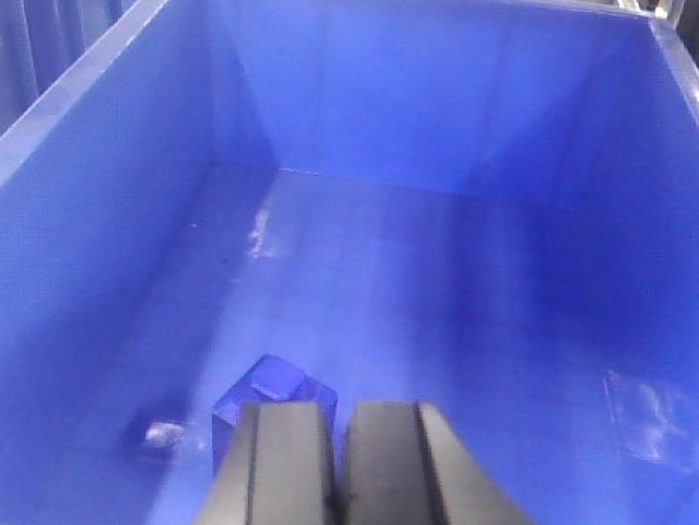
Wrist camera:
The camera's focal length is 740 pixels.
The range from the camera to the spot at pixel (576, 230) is 605 millimetres.
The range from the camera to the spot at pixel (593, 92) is 572 millimetres.
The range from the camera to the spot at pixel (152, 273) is 511 millimetres.
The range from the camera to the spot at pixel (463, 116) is 596 millimetres.
